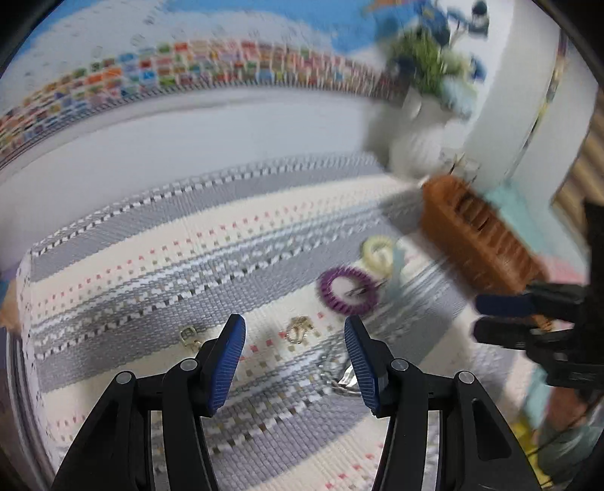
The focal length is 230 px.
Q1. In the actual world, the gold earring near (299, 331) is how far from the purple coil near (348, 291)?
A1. 6.3 cm

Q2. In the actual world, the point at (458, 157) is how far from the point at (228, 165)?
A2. 78.7 cm

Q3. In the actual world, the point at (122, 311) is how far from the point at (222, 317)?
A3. 9.4 cm

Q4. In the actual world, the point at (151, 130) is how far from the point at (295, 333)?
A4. 25.2 cm

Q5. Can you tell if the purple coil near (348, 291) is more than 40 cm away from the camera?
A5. no

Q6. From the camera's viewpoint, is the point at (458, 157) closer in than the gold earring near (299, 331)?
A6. no

